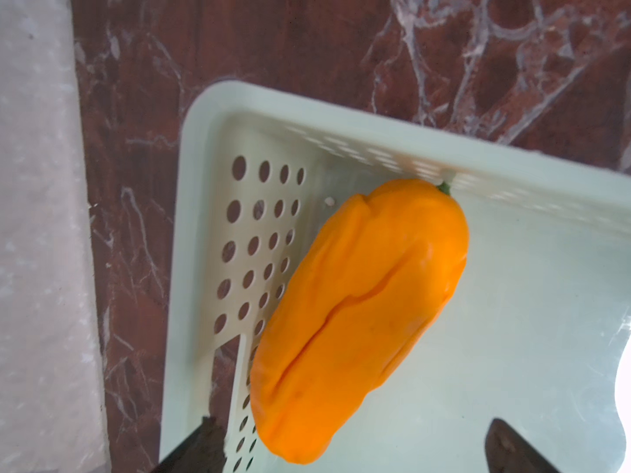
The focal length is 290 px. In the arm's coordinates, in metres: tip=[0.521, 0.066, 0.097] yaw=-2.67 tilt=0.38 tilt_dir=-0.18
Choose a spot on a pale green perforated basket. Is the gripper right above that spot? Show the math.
Pale green perforated basket: pixel (595, 248)
Where the gripper would land: (375, 376)
Error right in the picture: about 0.091 m
Error up in the picture: about 0.048 m
Picture right, in the arm's axes = (cos(yaw), sin(yaw)) = (cos(-2.67), sin(-2.67)) = (-0.891, -0.454)
Picture up, in the arm's axes = (-sin(yaw), cos(yaw)) = (0.454, -0.891)
Move = error right * picture right + error up * picture up = 0.091 * (-0.891, -0.454) + 0.048 * (0.454, -0.891) = (-0.059, -0.084) m
New position = tip + move = (0.521, 0.066) + (-0.059, -0.084) = (0.462, -0.018) m
Length of the move = sqrt((-0.059)^2 + (-0.084)^2) = 0.103 m
Lined up (within 0.02 m)? 0.103 >= 0.02, so no
